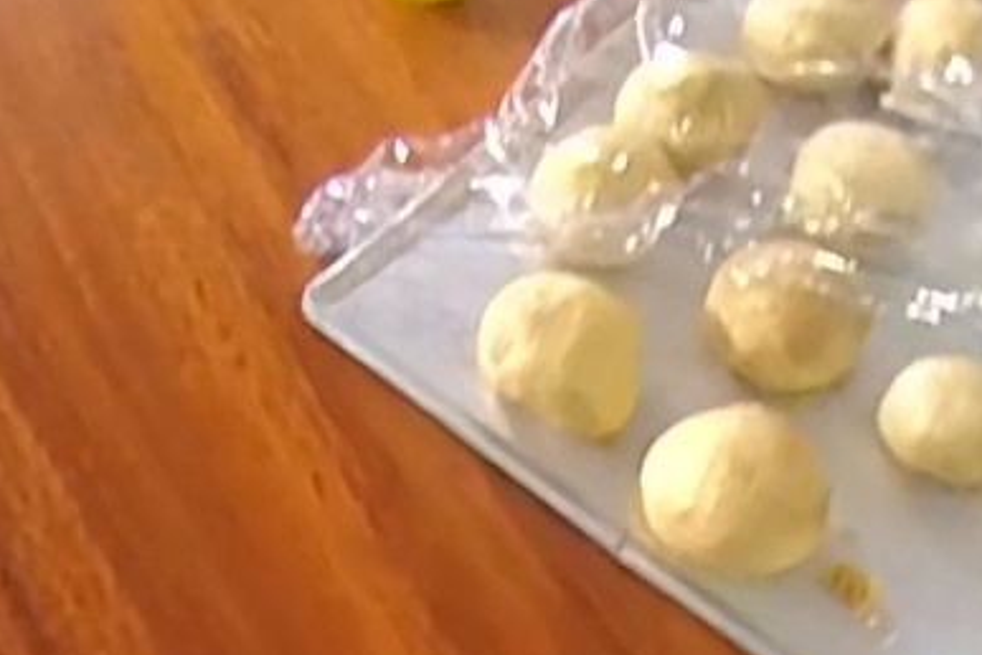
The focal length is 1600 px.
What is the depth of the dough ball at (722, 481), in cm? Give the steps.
Opposite edges: (639, 491), (829, 491)
Actual size ≈ 5.0 cm
Apparent size = 829 − 639 = 190 px
Depth = focal length × actual size / apparent size = 1600 × 5.0 / 190 = 42.1 cm
